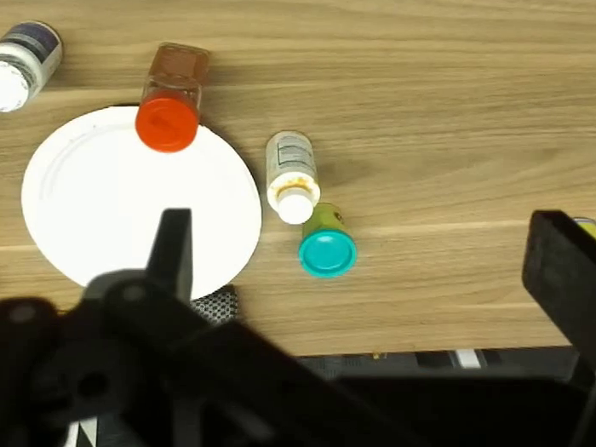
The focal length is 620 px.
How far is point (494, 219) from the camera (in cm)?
59.0
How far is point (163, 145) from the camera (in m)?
0.435
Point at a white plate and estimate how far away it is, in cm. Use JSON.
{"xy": [102, 185], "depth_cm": 57.9}
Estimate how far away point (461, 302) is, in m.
0.643
